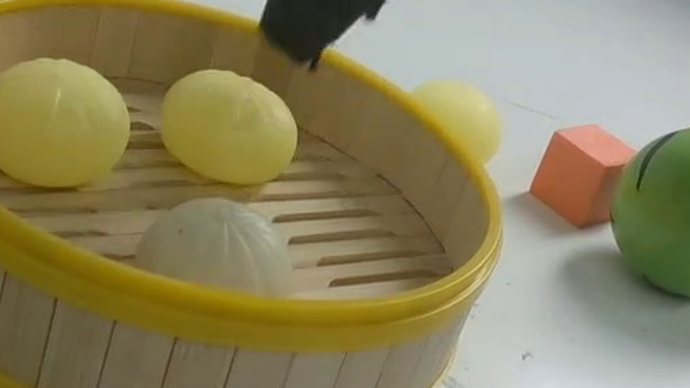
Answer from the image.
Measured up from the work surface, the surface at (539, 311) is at zero centimetres.
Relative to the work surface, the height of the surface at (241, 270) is six centimetres.
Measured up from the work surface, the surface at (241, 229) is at six centimetres.
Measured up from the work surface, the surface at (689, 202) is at five centimetres.
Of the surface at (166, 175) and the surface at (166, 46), the surface at (166, 175) is lower.
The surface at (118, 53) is four centimetres above the work surface.
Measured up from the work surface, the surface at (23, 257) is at six centimetres.
